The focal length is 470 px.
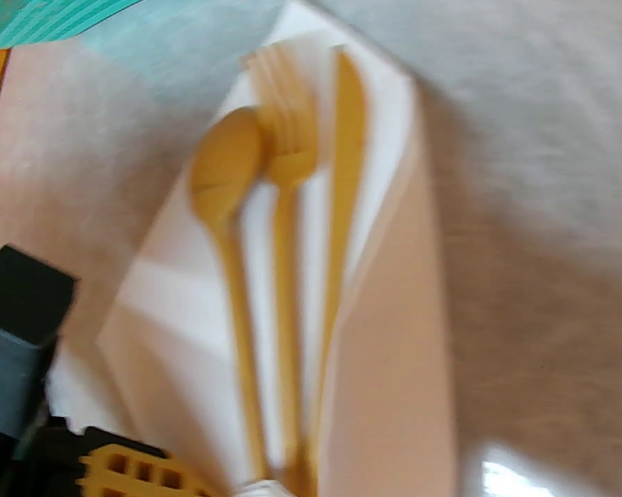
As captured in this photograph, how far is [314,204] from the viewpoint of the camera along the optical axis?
0.482ft

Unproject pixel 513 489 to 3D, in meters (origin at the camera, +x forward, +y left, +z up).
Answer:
(0.106, -0.056, -0.064)

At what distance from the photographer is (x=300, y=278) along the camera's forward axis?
0.150 m

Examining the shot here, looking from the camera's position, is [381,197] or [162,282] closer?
[381,197]

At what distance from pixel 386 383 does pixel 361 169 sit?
0.062 metres

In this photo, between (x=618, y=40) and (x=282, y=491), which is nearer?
(x=618, y=40)

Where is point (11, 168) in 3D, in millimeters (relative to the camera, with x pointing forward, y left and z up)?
(367, 281, 86)

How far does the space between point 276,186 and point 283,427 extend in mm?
81

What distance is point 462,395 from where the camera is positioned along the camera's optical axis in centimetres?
11.8

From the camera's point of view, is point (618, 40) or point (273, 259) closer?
point (618, 40)

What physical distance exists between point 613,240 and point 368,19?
99 millimetres

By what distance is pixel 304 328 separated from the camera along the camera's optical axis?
148 mm

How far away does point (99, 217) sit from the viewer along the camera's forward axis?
0.238m

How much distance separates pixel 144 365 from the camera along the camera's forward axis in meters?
0.209

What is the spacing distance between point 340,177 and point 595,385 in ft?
0.300

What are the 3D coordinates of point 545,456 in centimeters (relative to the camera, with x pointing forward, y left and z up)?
(10.2, -6.2, -5.2)

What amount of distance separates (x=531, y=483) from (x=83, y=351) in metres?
0.250

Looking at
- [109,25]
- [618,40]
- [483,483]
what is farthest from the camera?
[109,25]

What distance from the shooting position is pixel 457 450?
0.385 feet

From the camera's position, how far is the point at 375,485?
0.397 feet

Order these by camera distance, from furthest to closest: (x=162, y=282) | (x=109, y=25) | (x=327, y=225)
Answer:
(x=109, y=25), (x=162, y=282), (x=327, y=225)

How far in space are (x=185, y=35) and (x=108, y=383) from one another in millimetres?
188

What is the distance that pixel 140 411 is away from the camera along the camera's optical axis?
21.4cm
